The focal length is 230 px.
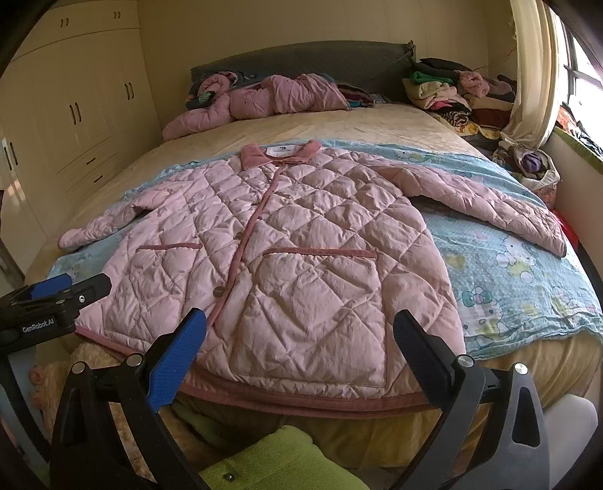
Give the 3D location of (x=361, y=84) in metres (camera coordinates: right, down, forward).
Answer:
(0.530, -1.404, 1.592)

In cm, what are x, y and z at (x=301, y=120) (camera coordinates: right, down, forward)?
(0.7, -68.9, 112.5)

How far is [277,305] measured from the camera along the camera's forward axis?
0.231 m

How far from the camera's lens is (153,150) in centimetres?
126.1

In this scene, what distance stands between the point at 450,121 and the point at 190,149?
66.53 inches

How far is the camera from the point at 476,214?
0.330 m

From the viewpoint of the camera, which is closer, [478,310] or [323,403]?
[323,403]

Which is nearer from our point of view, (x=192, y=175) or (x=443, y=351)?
(x=443, y=351)

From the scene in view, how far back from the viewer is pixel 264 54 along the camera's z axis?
61.57 inches

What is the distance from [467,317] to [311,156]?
19.82 inches

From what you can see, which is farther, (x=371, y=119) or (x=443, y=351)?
(x=371, y=119)

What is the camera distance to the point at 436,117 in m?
1.241

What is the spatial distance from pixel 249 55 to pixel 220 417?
8.113 feet

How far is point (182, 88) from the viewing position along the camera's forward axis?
1930mm

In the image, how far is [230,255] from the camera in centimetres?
30.4

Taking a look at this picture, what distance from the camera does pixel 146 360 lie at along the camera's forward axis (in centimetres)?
6.5

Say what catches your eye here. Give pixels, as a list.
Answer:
- blue cartoon-print blanket (520, 279)

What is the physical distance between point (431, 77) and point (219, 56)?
2.005m
